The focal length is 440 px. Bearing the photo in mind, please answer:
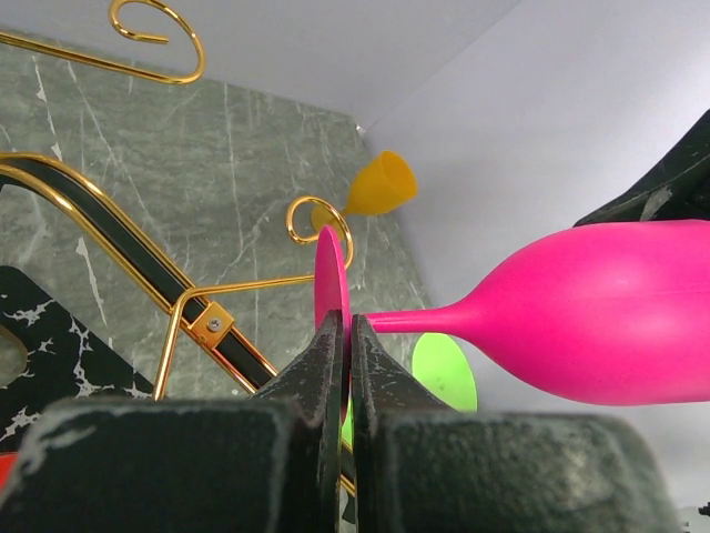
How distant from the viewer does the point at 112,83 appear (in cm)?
56.2

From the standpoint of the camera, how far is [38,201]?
44.2 centimetres

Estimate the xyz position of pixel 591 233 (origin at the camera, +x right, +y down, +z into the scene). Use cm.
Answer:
(9.5, -1.4, 17.2)

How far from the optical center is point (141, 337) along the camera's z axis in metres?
0.459

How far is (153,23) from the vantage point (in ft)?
1.859

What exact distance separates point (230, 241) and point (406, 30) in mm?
475

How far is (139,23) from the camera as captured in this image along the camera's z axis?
55.9 cm

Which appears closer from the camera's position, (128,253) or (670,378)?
(670,378)

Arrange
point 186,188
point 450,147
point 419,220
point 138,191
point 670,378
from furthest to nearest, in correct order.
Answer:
1. point 419,220
2. point 450,147
3. point 186,188
4. point 138,191
5. point 670,378

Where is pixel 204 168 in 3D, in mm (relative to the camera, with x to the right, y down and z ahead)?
(-211, -143, 613)

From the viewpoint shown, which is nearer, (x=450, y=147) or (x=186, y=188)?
(x=186, y=188)

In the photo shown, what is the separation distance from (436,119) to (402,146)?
96 mm

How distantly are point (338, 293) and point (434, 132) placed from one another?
818 millimetres

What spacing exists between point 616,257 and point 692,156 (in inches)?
5.59

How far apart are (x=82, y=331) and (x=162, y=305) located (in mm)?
271

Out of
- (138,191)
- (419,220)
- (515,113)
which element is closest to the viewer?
(138,191)

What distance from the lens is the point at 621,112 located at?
67.6 cm

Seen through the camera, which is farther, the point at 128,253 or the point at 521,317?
the point at 128,253

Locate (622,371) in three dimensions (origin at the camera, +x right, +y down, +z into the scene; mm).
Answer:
(98, 37, 157)

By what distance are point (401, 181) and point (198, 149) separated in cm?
30.6

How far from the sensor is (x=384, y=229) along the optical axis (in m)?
0.872

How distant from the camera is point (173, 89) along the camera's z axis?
2.074 ft

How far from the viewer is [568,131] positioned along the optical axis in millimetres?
728
